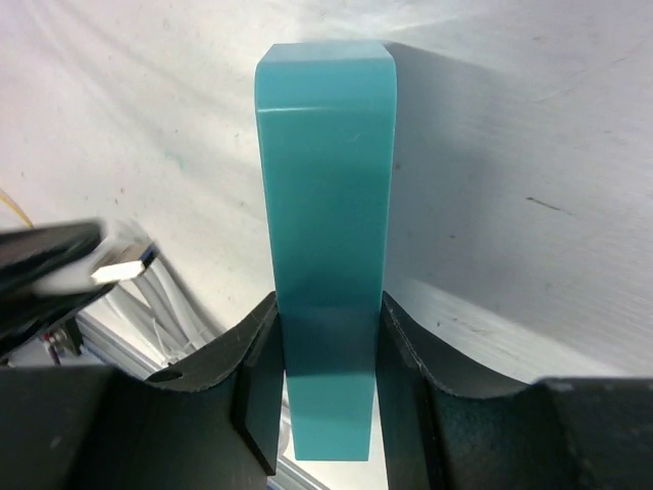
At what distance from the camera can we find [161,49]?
16.9cm

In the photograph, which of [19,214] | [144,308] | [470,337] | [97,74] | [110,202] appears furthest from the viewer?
[19,214]

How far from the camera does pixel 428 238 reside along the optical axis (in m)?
0.147

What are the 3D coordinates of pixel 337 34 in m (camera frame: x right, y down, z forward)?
(0.001, -0.069, 0.126)

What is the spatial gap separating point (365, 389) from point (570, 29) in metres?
0.120

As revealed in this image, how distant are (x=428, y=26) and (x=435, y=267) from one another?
0.081 meters

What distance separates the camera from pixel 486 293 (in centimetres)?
14.5

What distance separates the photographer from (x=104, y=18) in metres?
0.177

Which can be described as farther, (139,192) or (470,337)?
(139,192)

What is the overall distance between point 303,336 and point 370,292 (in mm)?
27

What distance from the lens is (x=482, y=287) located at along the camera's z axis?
0.476ft

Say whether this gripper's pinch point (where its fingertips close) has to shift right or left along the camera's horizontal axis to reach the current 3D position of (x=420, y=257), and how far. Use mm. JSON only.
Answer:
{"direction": "right", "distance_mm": 34}

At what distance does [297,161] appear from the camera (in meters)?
0.095

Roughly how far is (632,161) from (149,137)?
202mm

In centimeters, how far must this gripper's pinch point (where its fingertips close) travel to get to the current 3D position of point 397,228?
3.7

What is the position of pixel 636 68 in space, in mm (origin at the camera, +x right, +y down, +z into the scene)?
(71, -43, 93)

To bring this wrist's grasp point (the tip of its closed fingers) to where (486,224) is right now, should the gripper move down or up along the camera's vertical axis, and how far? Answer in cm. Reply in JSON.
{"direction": "up", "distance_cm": 2.7}

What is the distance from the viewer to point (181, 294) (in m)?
0.272

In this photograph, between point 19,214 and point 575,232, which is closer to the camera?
point 575,232

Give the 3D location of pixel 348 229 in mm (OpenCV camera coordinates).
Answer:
(4, -6, 105)

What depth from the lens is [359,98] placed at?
88mm

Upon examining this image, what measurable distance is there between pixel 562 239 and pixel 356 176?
0.070 m

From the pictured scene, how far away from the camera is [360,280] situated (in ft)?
0.372

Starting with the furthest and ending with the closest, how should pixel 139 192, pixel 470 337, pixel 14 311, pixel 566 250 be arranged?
1. pixel 139 192
2. pixel 470 337
3. pixel 566 250
4. pixel 14 311

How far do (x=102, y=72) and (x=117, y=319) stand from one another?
237 mm

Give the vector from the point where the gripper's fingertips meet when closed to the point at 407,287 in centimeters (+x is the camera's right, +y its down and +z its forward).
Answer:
(3.1, -0.3, 1.4)

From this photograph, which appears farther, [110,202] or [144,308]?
[144,308]
